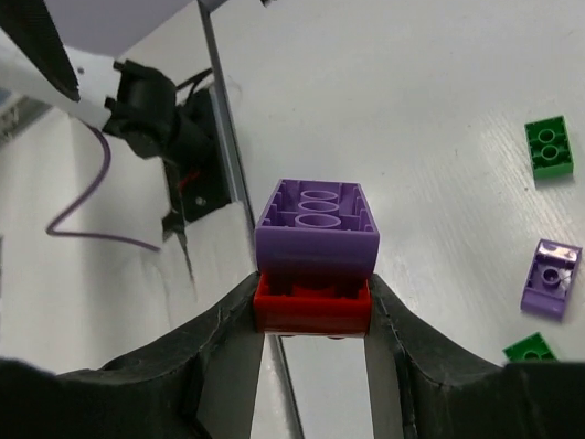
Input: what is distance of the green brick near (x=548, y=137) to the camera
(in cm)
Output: 37.8 cm
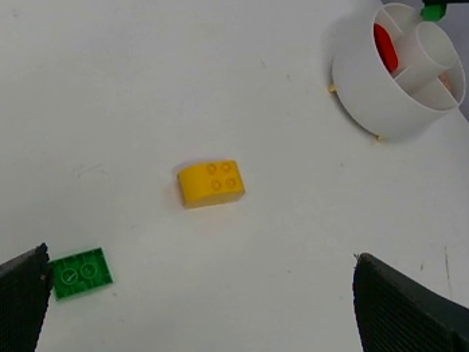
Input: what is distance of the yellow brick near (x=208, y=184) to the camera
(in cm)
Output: 48.5 cm
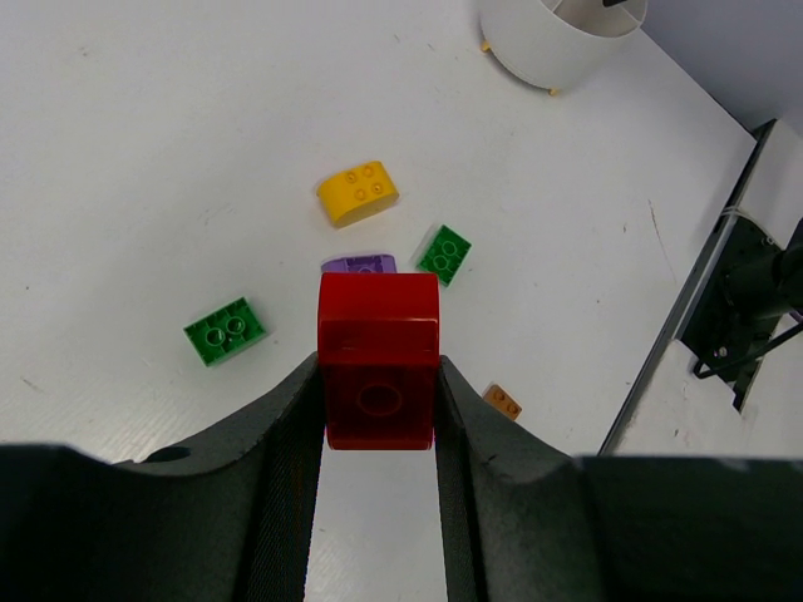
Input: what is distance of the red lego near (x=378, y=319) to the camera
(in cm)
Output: 12.3 cm
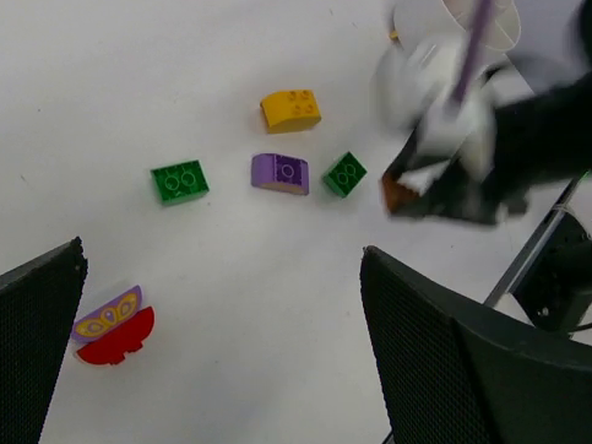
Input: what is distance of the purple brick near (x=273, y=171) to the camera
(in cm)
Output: 47.4 cm
